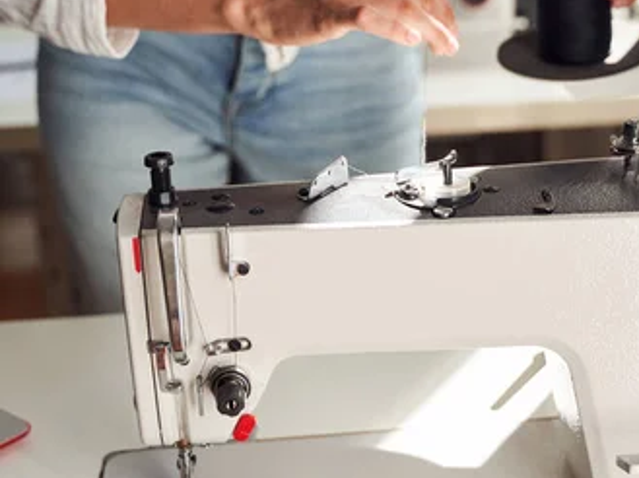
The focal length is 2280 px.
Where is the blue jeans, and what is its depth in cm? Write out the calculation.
Position in the image: (210, 115)
Endpoints: (47, 142), (420, 80)
Apparent size = sqrt((420 - 47)^2 + (142 - 80)^2) = 378 px
True size: about 33.7 cm
Distance from the camera = focal length * true size / apparent size = 2280 * 33.7 / 378 = 203.3 cm
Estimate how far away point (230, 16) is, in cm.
173.5
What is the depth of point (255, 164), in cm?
204.9
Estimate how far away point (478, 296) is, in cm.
156.7
